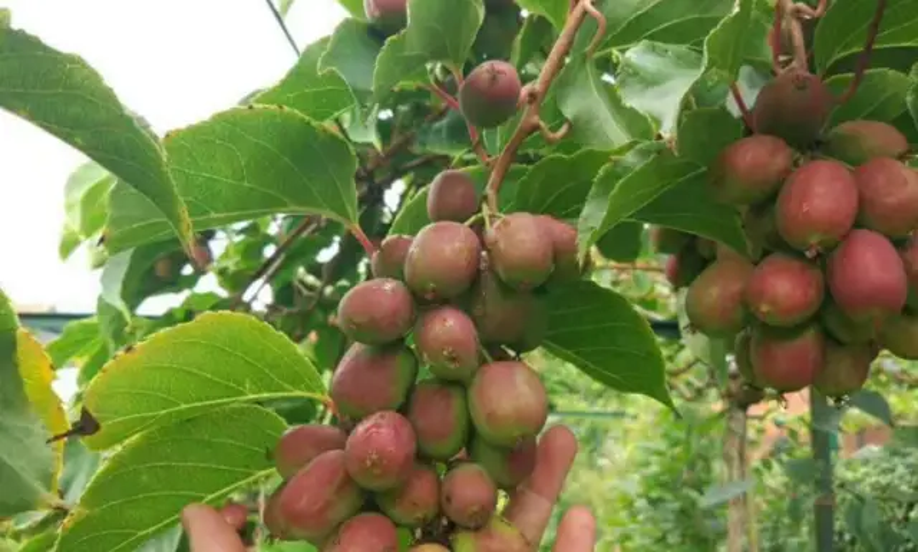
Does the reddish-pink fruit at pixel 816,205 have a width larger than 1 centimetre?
yes
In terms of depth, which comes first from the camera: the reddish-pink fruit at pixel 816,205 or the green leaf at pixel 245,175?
reddish-pink fruit
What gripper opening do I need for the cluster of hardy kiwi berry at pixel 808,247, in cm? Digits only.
9.3
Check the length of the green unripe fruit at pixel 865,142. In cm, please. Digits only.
2.5
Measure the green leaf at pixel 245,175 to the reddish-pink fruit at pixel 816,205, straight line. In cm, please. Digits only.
20.0
